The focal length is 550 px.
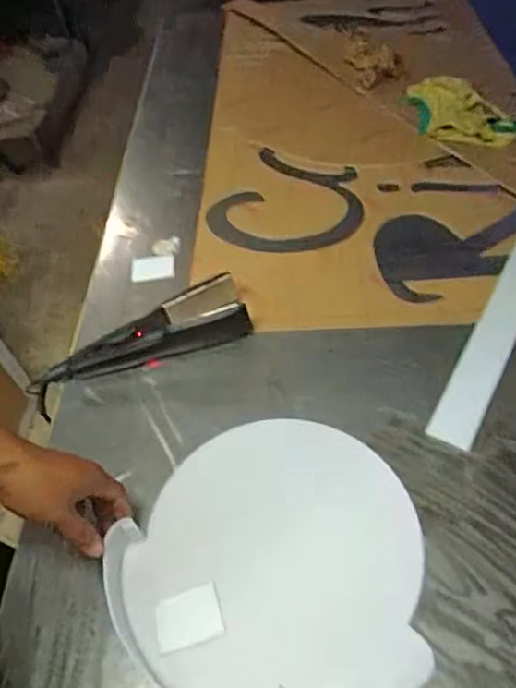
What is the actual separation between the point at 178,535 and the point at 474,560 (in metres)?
0.303

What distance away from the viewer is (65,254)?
2163 millimetres

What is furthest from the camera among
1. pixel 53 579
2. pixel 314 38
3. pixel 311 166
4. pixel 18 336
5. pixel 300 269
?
pixel 18 336

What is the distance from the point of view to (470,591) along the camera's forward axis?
20.63 inches

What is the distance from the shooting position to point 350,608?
20.70 inches

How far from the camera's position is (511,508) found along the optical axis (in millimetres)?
571

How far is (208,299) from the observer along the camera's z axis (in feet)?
2.517

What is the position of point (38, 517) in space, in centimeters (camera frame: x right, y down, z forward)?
(-19.0, 15.0, 47.4)

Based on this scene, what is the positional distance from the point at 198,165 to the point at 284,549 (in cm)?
75.5

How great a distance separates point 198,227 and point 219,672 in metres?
0.629

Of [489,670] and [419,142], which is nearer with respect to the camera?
[489,670]

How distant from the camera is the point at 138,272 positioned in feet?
2.828

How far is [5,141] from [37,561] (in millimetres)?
2523

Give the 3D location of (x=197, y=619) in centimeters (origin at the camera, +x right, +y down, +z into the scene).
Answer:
(-5.9, 26.7, 53.0)

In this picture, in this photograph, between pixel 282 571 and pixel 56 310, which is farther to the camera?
pixel 56 310

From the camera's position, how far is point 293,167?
1.049 meters

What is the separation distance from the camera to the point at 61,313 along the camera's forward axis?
1989 mm

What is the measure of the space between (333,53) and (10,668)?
131.9cm

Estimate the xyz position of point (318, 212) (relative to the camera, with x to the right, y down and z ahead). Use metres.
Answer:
(0.102, -0.222, 0.929)

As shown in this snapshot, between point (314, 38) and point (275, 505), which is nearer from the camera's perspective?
point (275, 505)

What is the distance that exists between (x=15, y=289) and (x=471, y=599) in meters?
2.063

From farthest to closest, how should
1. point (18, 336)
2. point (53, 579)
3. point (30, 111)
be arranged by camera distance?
1. point (30, 111)
2. point (18, 336)
3. point (53, 579)

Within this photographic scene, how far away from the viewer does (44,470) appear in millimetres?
465
